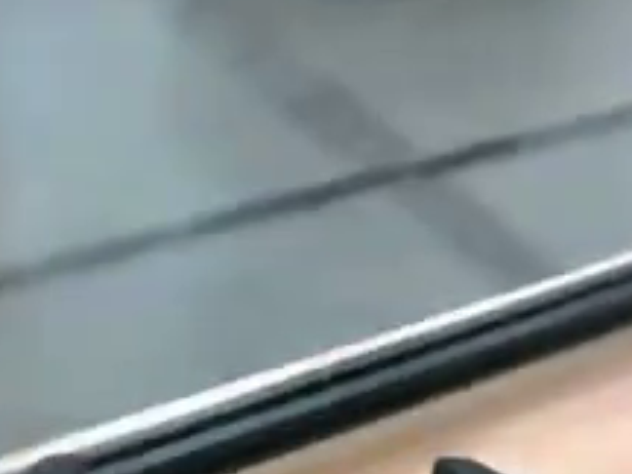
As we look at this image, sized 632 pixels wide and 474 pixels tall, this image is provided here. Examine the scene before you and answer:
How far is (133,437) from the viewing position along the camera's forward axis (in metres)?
0.338

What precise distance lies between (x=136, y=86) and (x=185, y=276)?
782 millimetres

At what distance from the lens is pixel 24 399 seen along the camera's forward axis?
5.063ft

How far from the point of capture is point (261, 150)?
2.175 meters

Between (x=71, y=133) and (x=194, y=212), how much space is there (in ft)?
1.511

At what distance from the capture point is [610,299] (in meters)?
0.427

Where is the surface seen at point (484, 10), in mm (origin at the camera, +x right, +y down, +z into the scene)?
(463, -635, 2850)

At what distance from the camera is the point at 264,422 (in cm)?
35.5

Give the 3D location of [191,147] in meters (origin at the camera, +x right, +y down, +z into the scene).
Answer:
(-0.290, -0.201, 2.183)

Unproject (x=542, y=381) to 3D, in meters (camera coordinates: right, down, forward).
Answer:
(0.093, 0.061, 0.403)

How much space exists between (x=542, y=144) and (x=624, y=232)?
35.9cm

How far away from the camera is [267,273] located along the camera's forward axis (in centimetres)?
184.2

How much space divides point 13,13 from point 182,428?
2685mm

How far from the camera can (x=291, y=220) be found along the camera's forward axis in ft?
6.528

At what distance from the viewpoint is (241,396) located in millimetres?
361

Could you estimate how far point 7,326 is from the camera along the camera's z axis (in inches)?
66.85
